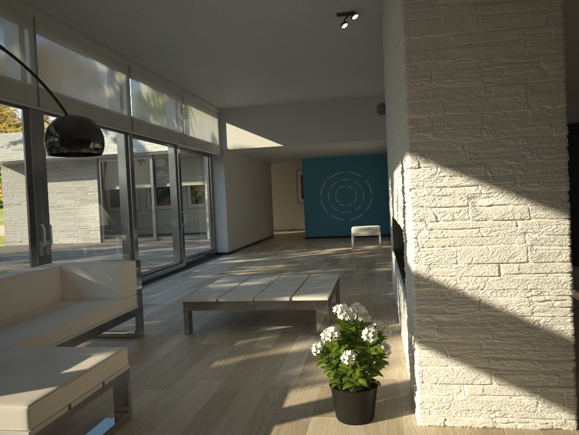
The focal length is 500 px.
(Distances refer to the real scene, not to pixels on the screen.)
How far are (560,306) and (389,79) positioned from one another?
2.46m

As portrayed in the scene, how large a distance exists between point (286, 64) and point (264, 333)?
442 cm

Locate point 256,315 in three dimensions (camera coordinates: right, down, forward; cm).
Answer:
(-32, 100, 480)

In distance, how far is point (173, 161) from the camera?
8.41 metres

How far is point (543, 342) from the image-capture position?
7.42 ft

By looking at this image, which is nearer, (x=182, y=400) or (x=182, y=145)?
(x=182, y=400)

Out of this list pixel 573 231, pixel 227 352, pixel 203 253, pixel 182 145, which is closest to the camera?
pixel 227 352

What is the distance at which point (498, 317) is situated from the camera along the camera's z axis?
90.6 inches

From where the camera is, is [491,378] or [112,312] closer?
[491,378]

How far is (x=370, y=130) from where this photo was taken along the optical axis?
9.96 meters

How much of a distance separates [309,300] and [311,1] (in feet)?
9.71

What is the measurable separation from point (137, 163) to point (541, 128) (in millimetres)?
5916

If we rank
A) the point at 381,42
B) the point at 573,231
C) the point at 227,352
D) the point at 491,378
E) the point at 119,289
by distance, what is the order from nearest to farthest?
the point at 491,378
the point at 227,352
the point at 119,289
the point at 381,42
the point at 573,231

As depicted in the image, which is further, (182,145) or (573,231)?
(182,145)

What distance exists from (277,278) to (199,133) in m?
4.96

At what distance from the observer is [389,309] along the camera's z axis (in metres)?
4.81

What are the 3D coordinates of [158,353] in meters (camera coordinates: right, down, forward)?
(-0.98, 1.06, 3.72)

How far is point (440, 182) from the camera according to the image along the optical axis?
2.32m

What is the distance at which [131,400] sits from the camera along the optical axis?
8.61 ft

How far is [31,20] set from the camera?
4788 mm

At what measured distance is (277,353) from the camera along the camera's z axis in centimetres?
359

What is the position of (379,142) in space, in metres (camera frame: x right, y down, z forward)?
(1.88, -1.43, 10.45)

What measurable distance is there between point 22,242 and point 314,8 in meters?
3.66
